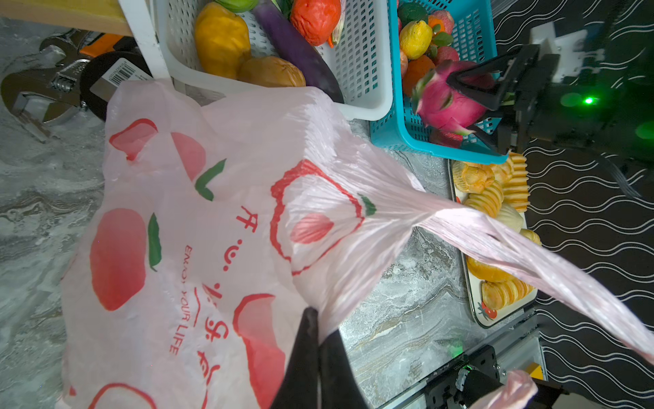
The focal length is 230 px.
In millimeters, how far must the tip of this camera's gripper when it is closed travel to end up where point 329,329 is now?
15

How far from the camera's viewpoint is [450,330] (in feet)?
1.439

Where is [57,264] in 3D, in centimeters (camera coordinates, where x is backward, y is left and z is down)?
(-22.2, 25.6, 6.7)

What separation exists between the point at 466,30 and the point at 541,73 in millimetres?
319

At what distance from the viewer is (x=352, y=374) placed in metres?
0.064

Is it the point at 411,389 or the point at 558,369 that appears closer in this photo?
the point at 411,389

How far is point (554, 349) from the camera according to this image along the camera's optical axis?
21.66 inches

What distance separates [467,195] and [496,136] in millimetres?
210

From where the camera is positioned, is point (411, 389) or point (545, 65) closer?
point (545, 65)

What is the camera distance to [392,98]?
312 millimetres

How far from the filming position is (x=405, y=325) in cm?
39.4

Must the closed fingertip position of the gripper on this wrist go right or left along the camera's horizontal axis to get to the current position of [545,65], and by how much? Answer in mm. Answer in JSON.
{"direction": "right", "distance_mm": 241}

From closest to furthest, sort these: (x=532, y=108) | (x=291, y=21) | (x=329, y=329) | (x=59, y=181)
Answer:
(x=329, y=329) → (x=59, y=181) → (x=532, y=108) → (x=291, y=21)

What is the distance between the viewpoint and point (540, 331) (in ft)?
1.871

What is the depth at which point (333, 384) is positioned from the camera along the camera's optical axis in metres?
0.060

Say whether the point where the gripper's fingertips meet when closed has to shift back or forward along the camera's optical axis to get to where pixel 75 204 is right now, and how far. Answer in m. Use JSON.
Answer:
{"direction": "forward", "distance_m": 0.138}

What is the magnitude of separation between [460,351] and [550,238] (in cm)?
33.9

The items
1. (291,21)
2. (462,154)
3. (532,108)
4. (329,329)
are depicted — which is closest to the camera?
(329,329)

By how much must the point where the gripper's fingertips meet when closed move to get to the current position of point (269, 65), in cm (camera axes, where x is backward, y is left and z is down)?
(-17.3, 5.9, -18.8)

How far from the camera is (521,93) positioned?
0.248 m

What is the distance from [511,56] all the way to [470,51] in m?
0.264

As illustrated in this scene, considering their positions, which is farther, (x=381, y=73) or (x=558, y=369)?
(x=558, y=369)

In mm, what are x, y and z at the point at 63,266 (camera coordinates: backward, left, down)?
(-223, 252, 69)

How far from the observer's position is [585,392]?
0.507m

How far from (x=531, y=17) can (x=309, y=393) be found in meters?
0.831

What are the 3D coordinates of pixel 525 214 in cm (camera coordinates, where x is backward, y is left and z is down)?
(-57.7, -51.7, 5.4)

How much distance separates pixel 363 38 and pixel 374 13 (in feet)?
0.098
